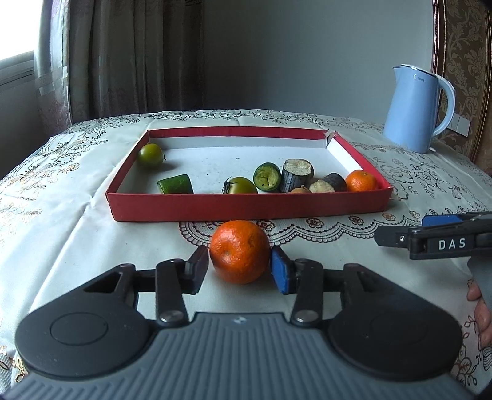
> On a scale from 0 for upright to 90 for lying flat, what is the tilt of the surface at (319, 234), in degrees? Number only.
90
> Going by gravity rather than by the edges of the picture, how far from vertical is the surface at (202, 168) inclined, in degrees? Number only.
89
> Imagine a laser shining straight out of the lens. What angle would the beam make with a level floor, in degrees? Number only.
35
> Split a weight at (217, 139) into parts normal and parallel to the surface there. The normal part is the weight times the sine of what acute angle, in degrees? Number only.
21
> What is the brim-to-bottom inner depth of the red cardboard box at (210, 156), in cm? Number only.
3.0
